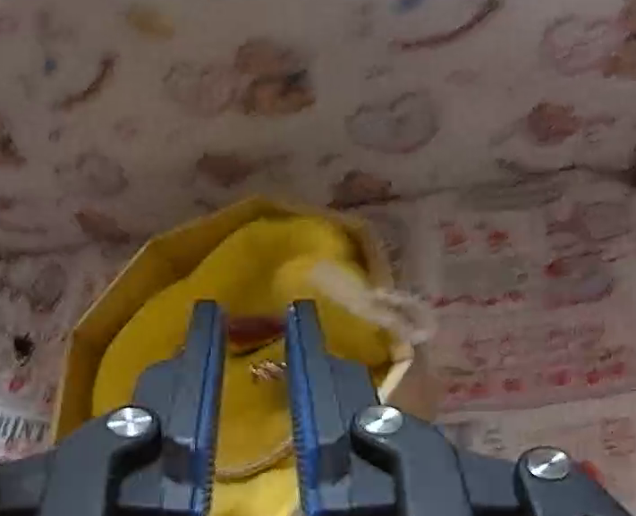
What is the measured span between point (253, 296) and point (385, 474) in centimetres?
13.2

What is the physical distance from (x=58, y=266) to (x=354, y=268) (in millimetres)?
190

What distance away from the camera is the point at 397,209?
0.226 metres

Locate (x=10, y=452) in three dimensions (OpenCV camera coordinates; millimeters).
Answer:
(-139, 96, 216)

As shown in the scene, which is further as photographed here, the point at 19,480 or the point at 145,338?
the point at 145,338

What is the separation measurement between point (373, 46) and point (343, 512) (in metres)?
0.138

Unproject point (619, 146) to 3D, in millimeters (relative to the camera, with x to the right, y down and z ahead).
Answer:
(124, -40, 196)

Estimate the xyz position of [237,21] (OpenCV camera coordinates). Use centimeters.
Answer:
(-2.4, -7.3, 15.8)

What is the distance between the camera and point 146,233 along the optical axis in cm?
26.2

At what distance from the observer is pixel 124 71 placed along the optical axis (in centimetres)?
18.0

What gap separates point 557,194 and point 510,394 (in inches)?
3.39

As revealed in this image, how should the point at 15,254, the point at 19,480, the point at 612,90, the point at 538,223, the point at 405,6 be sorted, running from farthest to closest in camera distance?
the point at 15,254 → the point at 538,223 → the point at 612,90 → the point at 405,6 → the point at 19,480

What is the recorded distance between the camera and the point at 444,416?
0.167m

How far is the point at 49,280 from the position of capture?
0.897 ft

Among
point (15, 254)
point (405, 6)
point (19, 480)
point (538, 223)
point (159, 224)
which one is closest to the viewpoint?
point (19, 480)

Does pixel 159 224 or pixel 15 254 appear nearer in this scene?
pixel 159 224

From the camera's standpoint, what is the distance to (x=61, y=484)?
0.212 ft

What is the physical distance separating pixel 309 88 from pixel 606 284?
129 millimetres

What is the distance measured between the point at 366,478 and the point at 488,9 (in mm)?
134

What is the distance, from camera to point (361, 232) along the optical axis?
17.1 centimetres

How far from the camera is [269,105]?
0.193 metres

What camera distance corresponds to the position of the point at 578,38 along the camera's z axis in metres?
0.154

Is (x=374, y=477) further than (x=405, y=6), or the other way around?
(x=405, y=6)
